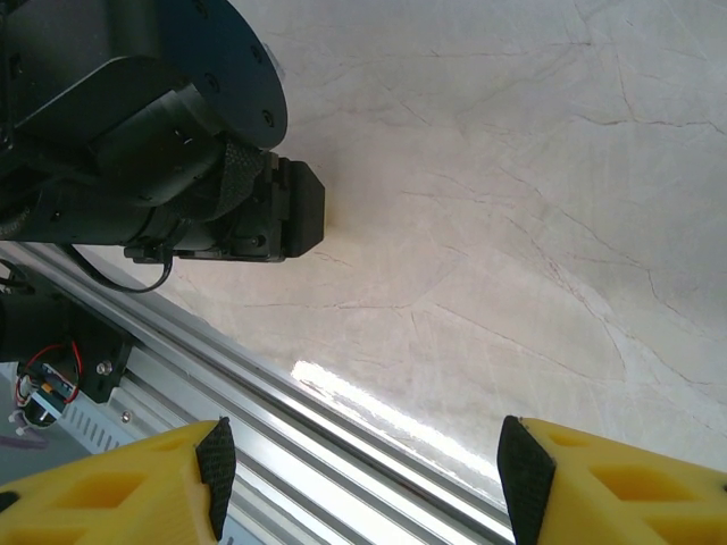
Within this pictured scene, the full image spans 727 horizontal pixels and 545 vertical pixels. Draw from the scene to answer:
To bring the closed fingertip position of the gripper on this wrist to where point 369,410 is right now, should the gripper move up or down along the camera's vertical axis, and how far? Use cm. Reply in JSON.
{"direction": "down", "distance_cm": 5.9}

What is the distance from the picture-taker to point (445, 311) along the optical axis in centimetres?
29.1

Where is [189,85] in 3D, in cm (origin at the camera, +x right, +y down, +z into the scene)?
(-4.8, -5.3, 12.5)

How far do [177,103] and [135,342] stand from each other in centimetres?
33.6

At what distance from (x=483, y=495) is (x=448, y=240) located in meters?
0.161

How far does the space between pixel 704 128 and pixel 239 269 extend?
0.321 metres

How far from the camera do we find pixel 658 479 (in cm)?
6.6

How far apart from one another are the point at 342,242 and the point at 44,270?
0.357m

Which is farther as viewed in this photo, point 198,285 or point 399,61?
point 198,285

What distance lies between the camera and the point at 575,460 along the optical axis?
69 millimetres

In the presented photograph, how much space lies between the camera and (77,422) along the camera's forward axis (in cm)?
42.4

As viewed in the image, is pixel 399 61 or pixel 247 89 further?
pixel 399 61

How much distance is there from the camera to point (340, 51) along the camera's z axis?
345mm

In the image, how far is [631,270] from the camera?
250mm

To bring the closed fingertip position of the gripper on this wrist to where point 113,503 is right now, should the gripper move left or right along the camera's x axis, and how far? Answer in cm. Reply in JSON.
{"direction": "left", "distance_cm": 4.1}

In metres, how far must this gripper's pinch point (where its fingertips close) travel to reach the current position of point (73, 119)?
0.120

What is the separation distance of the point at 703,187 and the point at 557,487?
247 mm

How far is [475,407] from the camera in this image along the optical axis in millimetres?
277

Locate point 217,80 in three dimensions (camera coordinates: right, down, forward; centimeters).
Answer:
(-4.3, -5.9, 13.5)

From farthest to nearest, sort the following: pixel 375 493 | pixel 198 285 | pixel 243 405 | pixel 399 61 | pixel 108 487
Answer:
pixel 198 285
pixel 243 405
pixel 399 61
pixel 375 493
pixel 108 487

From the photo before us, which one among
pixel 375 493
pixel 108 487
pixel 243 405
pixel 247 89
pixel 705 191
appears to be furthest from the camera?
pixel 243 405

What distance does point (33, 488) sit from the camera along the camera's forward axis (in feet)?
0.210

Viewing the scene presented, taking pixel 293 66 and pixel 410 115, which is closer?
pixel 410 115

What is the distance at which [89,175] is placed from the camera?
0.146 meters

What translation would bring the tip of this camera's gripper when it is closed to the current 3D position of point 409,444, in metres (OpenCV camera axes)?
(0.032, 0.077, 0.199)

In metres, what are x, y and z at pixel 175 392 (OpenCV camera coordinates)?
(-0.156, 0.101, 0.380)

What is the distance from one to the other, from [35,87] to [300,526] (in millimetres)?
308
